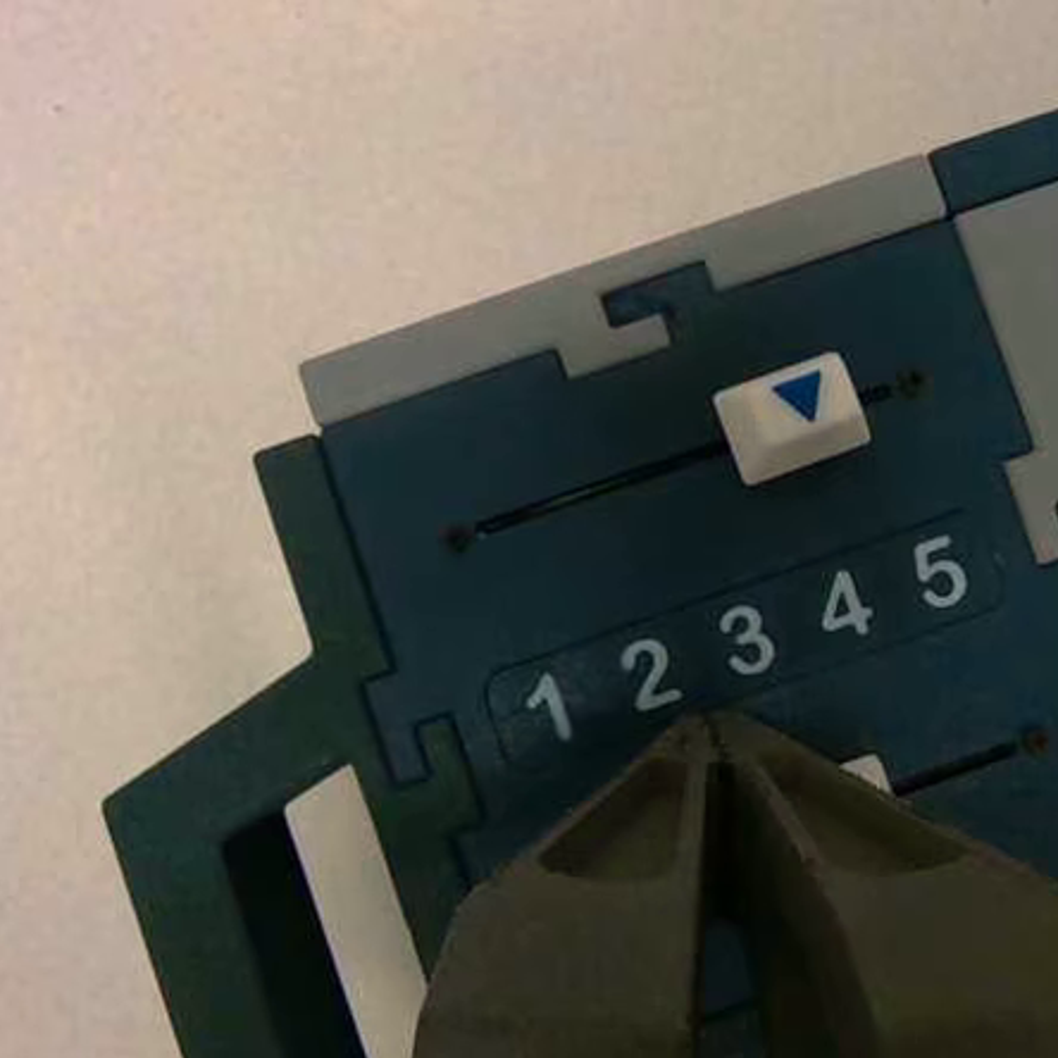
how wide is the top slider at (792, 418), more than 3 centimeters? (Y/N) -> N
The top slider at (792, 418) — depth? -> The top slider at (792, 418) lies at roughly 14 centimeters from the camera.
